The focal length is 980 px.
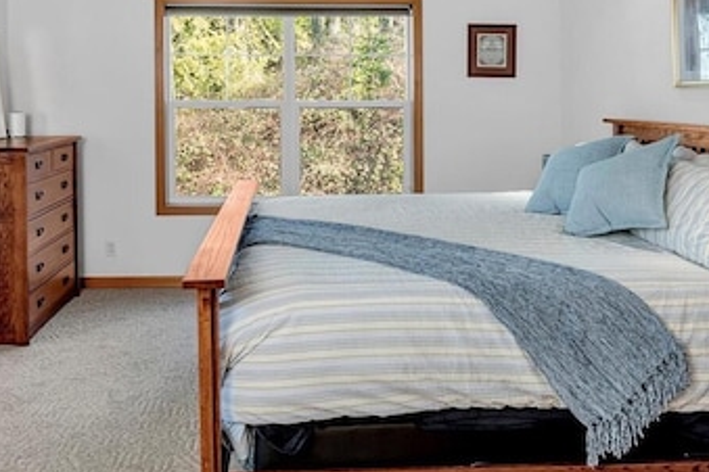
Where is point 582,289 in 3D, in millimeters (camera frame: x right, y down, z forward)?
(639, 150, 2772)

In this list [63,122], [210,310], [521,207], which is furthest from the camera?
[63,122]

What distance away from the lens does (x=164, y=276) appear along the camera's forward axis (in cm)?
661

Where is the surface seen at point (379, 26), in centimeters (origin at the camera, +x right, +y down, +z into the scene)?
(17, -143, 668)

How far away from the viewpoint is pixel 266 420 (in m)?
2.52

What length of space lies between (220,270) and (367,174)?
4.35m

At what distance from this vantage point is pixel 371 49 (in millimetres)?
6694

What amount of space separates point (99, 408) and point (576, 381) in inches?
85.1

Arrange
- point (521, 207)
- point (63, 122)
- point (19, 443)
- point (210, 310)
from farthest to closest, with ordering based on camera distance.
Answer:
point (63, 122) > point (521, 207) > point (19, 443) > point (210, 310)

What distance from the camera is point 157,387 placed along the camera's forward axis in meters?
4.27

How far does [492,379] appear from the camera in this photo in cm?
258

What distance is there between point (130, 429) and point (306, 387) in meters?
1.43

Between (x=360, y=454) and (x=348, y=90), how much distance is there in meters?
4.36

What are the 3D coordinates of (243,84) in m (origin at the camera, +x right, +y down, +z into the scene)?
(-0.76, -1.03, 6.63)

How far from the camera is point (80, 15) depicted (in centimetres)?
638

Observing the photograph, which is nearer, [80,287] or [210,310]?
[210,310]

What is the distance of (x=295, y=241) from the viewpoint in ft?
11.1

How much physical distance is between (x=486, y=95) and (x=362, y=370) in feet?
14.5

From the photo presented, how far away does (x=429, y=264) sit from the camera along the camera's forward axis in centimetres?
294

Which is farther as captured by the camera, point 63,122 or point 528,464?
point 63,122

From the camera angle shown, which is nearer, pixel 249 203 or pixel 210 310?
pixel 210 310

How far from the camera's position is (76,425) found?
3744 millimetres

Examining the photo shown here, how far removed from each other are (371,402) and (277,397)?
0.81 ft
